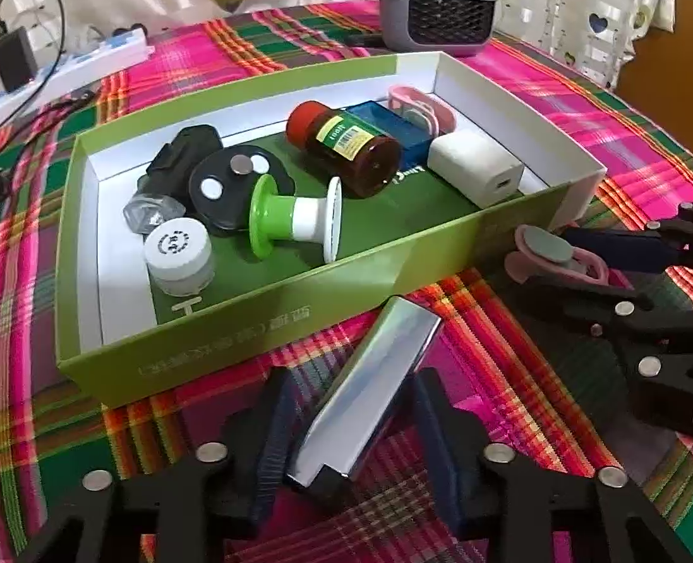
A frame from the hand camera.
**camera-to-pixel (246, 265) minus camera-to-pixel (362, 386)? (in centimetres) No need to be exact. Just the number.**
4

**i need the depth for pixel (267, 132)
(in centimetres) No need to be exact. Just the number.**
21

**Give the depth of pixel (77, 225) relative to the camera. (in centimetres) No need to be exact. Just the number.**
14

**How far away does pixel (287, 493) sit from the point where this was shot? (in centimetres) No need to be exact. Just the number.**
11

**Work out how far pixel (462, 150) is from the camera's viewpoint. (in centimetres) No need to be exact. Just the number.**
18

